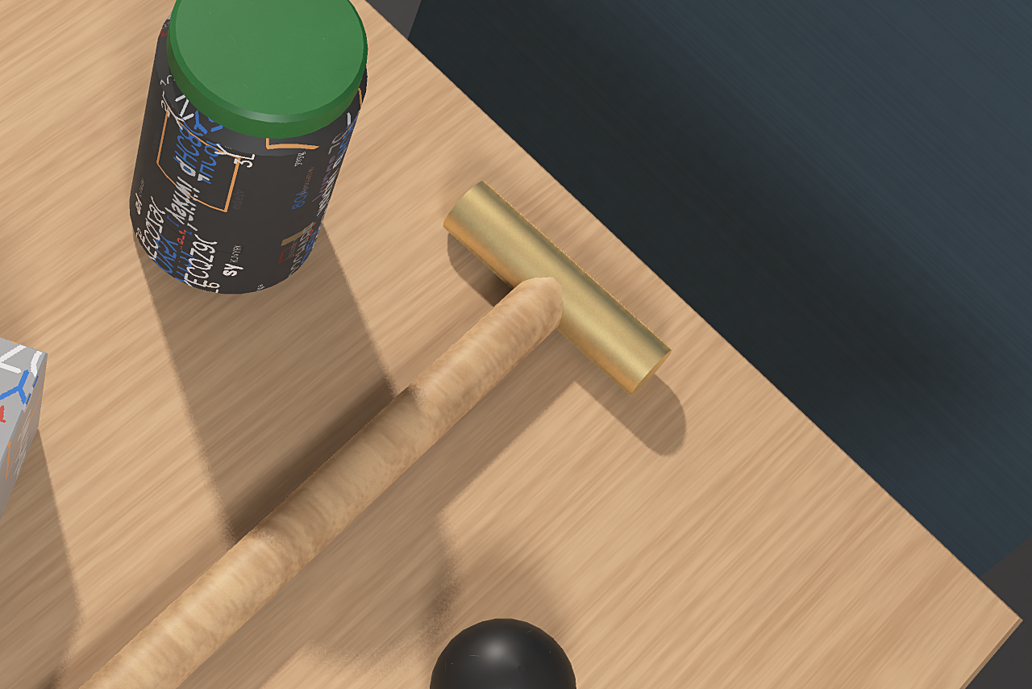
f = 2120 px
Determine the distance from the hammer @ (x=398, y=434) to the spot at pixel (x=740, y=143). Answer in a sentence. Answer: The real-world distance between the hammer @ (x=398, y=434) and the spot at pixel (x=740, y=143) is approximately 495 millimetres.
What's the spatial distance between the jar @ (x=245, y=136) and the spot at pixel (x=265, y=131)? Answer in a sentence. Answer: Between the jar @ (x=245, y=136) and the spot at pixel (x=265, y=131), the distance is 10 millimetres.
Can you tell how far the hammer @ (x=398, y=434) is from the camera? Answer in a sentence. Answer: Seen from the camera, the hammer @ (x=398, y=434) lies at a depth of 851 millimetres.
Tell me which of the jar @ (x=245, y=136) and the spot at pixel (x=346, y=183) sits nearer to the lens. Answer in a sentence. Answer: Looking at the jar @ (x=245, y=136) and the spot at pixel (x=346, y=183), what sits nearer the lens is the jar @ (x=245, y=136).
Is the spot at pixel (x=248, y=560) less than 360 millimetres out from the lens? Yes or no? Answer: No.
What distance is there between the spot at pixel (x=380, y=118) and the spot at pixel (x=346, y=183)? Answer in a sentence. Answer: The segment joining the spot at pixel (x=380, y=118) and the spot at pixel (x=346, y=183) has a length of 39 millimetres.
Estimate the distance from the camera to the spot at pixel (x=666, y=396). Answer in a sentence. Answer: The spot at pixel (x=666, y=396) appears at a camera distance of 920 millimetres.
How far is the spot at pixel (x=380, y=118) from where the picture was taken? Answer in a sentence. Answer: From where the picture was taken, the spot at pixel (x=380, y=118) is about 948 millimetres away.
